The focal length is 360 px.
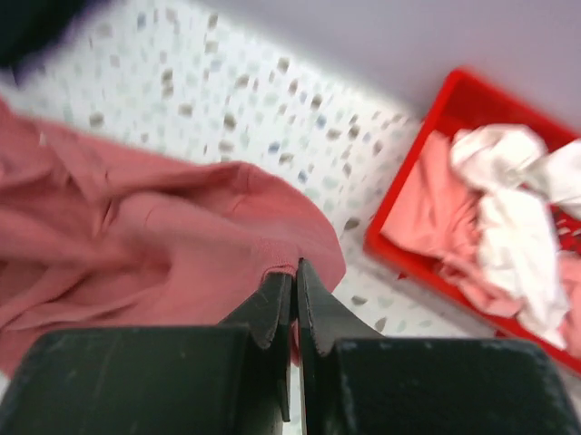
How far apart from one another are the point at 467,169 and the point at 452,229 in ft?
0.26

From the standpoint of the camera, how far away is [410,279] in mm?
466

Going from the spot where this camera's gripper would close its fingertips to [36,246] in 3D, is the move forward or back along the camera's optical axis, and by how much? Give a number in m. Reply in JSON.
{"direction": "forward", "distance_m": 0.182}

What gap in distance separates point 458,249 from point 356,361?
45.7 cm

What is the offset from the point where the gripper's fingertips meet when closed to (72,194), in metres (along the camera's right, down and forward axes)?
(-0.230, -0.047, 0.214)

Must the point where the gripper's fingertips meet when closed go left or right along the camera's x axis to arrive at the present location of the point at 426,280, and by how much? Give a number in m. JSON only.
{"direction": "right", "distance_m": 0.142}

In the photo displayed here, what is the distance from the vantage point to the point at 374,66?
531 mm

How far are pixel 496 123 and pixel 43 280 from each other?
0.59 m

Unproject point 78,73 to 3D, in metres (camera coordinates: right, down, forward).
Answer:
(-0.299, -0.204, 0.482)

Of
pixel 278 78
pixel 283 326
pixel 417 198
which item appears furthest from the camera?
pixel 278 78

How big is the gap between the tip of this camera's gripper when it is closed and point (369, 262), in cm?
33.2

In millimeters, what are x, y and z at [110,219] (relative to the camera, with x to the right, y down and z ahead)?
(-185, -3, 350)

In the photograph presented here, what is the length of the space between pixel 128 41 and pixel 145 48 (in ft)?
0.09

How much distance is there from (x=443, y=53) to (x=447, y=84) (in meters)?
0.04

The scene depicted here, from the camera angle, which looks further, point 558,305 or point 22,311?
point 558,305

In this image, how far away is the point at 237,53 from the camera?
0.53m

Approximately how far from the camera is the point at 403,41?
47.8 cm

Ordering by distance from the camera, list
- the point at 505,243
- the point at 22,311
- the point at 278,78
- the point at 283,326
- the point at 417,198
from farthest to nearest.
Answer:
the point at 278,78
the point at 417,198
the point at 505,243
the point at 22,311
the point at 283,326

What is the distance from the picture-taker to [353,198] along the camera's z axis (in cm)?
48.8

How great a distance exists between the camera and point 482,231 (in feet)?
1.48

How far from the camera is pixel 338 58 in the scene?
54.0cm

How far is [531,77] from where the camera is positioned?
0.44 meters

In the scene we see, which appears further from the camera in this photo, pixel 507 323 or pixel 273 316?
pixel 507 323

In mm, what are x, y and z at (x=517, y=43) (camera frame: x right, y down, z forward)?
(258, -210, 414)

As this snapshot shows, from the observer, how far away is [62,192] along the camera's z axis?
0.36 meters

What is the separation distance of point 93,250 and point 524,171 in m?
0.51

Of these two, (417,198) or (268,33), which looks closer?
(417,198)
